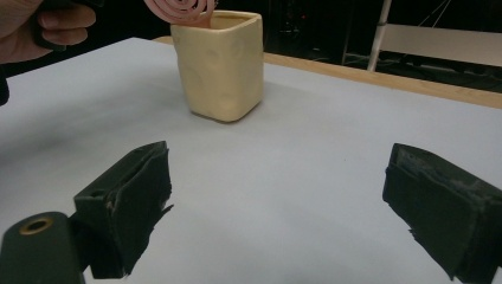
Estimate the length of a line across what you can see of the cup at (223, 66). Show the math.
Physical size ≈ 9.9 cm
Opposite edges: (179, 68), (263, 65)
Size in pixels = √((263 - 179)² + (68 - 65)²) = 84 px
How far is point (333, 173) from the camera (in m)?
0.243
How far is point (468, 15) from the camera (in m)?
1.390
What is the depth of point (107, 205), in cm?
6.0
